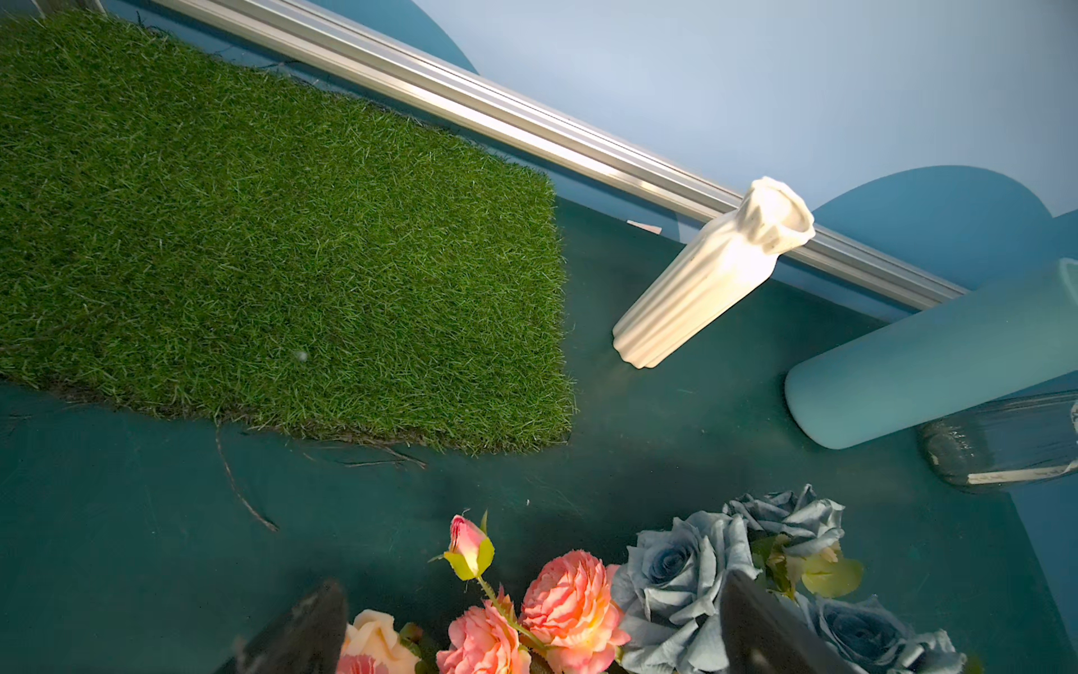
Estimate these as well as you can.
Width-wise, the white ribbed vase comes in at 5.2 centimetres.
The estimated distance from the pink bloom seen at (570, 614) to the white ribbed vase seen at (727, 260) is 23.1 centimetres.
